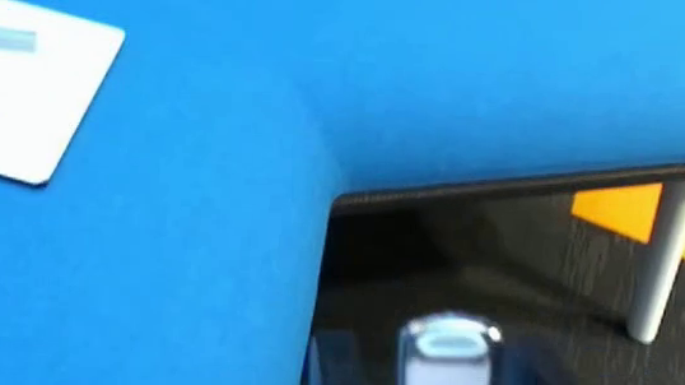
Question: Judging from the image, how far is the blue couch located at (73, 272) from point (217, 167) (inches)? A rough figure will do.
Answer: Best guess: 6 inches.

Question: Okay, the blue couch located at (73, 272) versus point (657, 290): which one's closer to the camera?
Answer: It looks like the blue couch located at (73, 272) is nearer.

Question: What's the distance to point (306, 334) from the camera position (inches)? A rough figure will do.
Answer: I'd say 25 inches.

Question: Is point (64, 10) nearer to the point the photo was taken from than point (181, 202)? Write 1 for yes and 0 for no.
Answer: 0

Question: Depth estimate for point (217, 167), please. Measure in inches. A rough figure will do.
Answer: It's roughly 26 inches from the lens.

